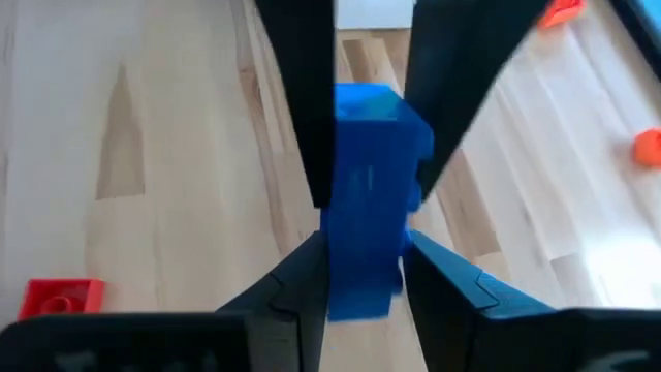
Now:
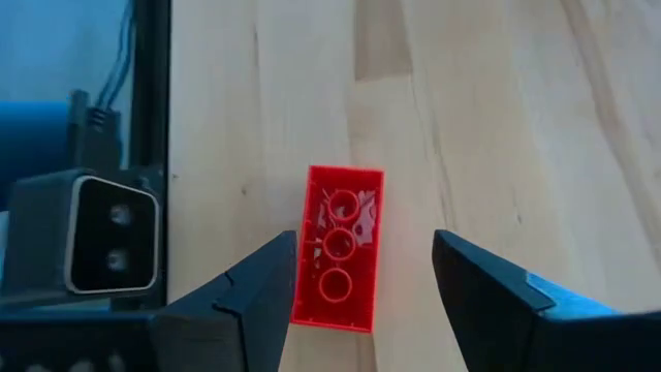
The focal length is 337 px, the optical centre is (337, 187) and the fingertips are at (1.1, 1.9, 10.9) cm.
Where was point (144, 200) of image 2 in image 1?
out of view
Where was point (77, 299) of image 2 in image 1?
out of view
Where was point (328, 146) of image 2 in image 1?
[62, 251]
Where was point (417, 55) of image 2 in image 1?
[151, 180]
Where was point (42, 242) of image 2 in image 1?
out of view
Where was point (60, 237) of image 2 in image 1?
out of view
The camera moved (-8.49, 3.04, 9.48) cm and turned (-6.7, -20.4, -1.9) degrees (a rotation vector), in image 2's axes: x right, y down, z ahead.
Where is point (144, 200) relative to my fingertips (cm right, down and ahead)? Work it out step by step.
In image 1: out of view, so can't triangulate
Estimated depth ≈ 14.5 cm
Right of the camera = (x - centre x) * depth / focal length = (144 - 337) * 14.5 / 337 = -8.3 cm
Down from the camera = (y - centre y) * depth / focal length = (200 - 187) * 14.5 / 337 = 0.6 cm
Offset = (right, down, depth) - fingertips = (-8.3, 0.6, 14.5) - (1.1, 1.9, 10.9) = (-9.4, -1.3, 3.6) cm
If I closed now, would that point be between the fingertips? no
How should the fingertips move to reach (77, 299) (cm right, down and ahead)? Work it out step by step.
In image 1: out of view, so can't triangulate
Estimated depth ≈ 11.2 cm
Right of the camera ≈ -8.8 cm
Down from the camera ≈ 3.8 cm
Offset = (right, down, depth) - fingertips = (-8.8, 3.8, 11.2) - (1.1, 1.9, 10.9) = (-9.9, 1.9, 0.3) cm
If I closed now, would that point be between the fingertips? no
